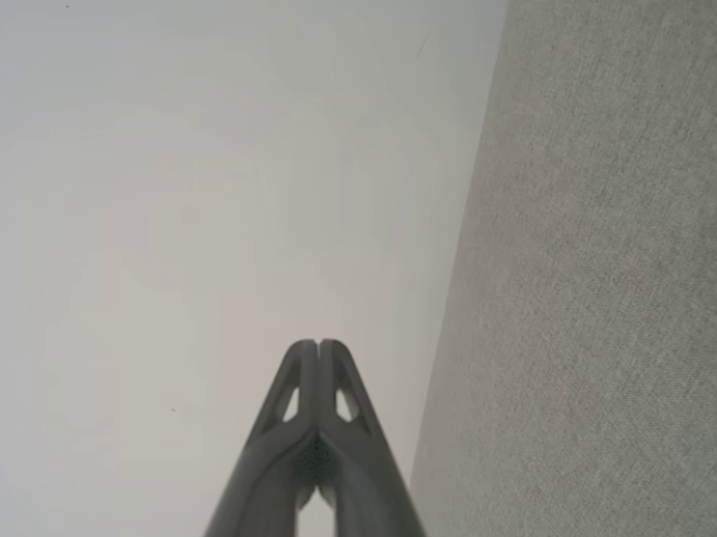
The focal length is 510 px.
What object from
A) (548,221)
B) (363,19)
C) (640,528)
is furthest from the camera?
(363,19)

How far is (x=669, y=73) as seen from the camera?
17.5 centimetres

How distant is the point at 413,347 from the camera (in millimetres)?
637

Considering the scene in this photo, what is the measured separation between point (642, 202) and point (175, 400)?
57.5 cm

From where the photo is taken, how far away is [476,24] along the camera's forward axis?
0.51m

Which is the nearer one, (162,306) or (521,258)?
(521,258)

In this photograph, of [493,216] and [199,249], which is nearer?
[493,216]

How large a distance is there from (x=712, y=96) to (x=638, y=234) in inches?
1.98

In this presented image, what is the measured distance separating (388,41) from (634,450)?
429mm

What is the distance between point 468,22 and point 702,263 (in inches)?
16.48

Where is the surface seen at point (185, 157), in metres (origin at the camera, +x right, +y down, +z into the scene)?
(-0.176, -0.113, 0.503)

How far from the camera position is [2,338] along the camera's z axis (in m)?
0.56

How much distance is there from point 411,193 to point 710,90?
1.346ft

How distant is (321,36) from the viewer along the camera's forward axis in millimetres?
488

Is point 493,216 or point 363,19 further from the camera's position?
point 363,19

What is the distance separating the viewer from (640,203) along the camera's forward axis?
0.19 m

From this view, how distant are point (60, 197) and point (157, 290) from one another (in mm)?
140

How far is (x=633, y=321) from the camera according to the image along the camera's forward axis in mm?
191

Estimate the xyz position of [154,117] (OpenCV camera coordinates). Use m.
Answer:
(-0.201, -0.149, 0.484)

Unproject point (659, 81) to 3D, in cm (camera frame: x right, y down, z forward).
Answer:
(10.2, -6.4, 18.0)

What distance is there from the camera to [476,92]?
0.54 metres

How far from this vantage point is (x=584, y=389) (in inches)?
8.69

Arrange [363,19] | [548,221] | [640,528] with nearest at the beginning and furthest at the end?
[640,528] → [548,221] → [363,19]
